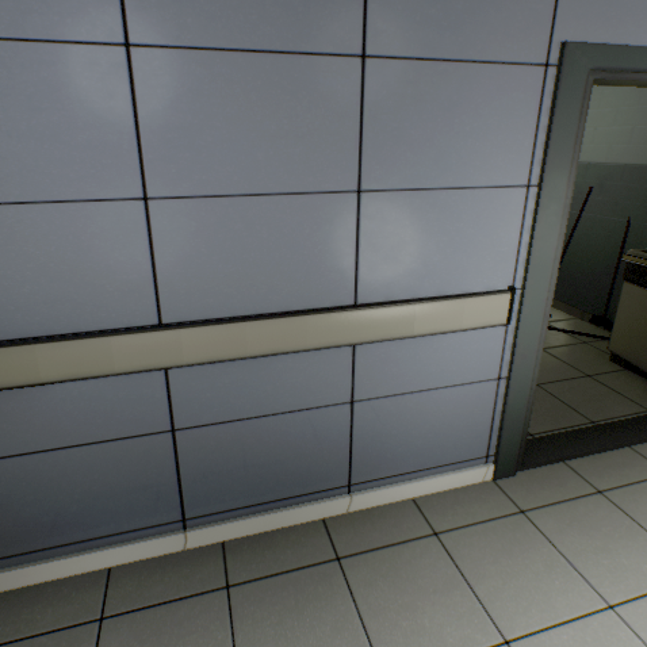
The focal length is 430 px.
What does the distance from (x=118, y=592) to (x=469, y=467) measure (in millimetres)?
1813

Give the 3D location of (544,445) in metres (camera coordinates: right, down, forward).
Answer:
(1.35, 0.74, 2.82)

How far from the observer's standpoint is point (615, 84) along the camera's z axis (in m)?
2.03

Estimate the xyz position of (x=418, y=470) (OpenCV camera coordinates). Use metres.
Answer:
(0.50, 0.77, 2.41)

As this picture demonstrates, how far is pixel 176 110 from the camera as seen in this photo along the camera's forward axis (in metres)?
1.40

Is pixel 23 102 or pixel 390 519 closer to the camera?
pixel 23 102

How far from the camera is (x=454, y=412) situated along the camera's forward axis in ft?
7.64

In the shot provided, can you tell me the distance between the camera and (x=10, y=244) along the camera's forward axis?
4.61ft

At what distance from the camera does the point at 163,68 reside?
134 centimetres

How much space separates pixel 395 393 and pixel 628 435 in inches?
71.1

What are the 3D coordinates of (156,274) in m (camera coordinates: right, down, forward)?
(-0.63, -0.19, 1.59)

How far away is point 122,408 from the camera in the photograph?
1.76 m

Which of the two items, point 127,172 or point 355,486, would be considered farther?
point 355,486

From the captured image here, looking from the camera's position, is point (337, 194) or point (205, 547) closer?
point (337, 194)

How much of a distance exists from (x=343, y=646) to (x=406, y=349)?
118 centimetres

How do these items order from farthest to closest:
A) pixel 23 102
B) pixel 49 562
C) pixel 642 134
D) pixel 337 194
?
pixel 642 134 > pixel 49 562 > pixel 337 194 > pixel 23 102

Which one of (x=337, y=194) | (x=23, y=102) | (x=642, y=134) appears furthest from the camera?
(x=642, y=134)

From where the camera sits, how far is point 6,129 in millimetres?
1275

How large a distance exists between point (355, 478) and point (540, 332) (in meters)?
1.20

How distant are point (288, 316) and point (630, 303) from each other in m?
3.18

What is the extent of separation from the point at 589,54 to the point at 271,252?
5.09 ft

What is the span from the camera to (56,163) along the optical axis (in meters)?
1.35

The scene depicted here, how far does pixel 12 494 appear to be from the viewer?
1.76 m
